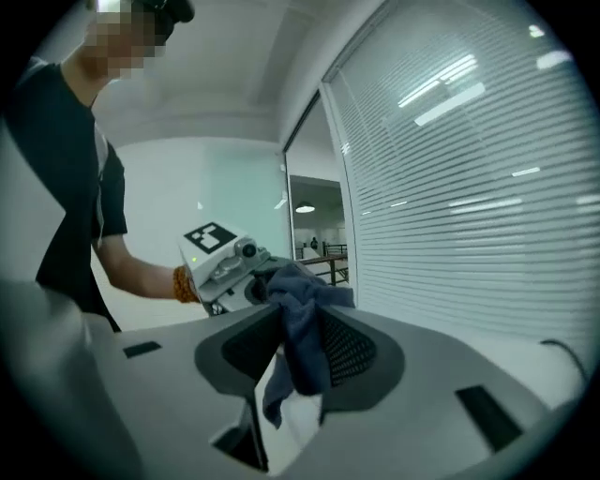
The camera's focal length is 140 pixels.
Query: What's the distance from my viewpoint to the spot at (246, 128) in m? A rough figure will do. Reply in plain English.
Result: The estimated depth of the spot at (246, 128) from the camera is 1.34 m.
Query: What's the distance from my viewpoint to the spot at (192, 225) in m? A rough figure will do. Reply in plain English.
Result: The estimated depth of the spot at (192, 225) from the camera is 1.09 m.
Query: What's the distance from my viewpoint to the spot at (262, 191) in m? A rough figure will do. Reply in plain English.
Result: The estimated depth of the spot at (262, 191) from the camera is 1.37 m.
Query: What's the distance from my viewpoint to the spot at (363, 203) in m? A rough figure will do. Reply in plain English.
Result: The estimated depth of the spot at (363, 203) from the camera is 0.59 m.
Query: What's the distance from my viewpoint to the spot at (246, 130) in m? A rough figure will do. Reply in plain English.
Result: The estimated depth of the spot at (246, 130) from the camera is 1.34 m.
